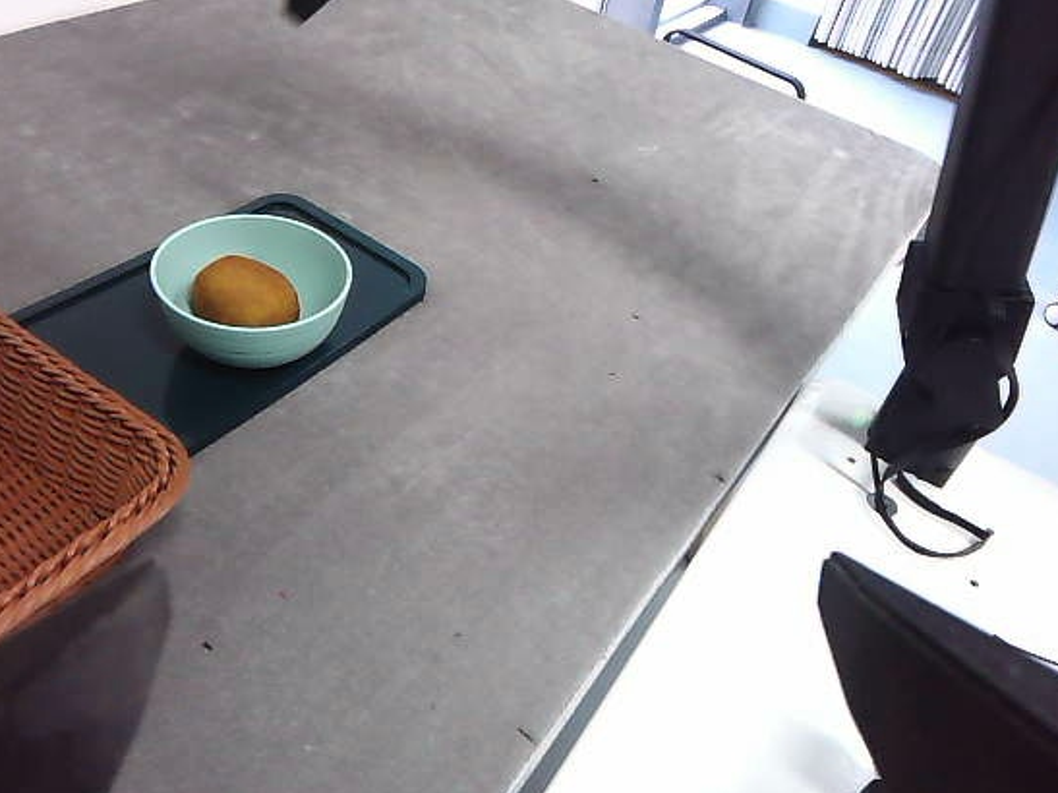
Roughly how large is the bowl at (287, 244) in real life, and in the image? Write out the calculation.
True size ≈ 11.6 cm
Edges: (155, 291), (349, 291)
Apparent size = 349 − 155 = 194 px
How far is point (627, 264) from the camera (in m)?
0.72
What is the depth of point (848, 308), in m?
0.73
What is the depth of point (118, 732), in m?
0.11
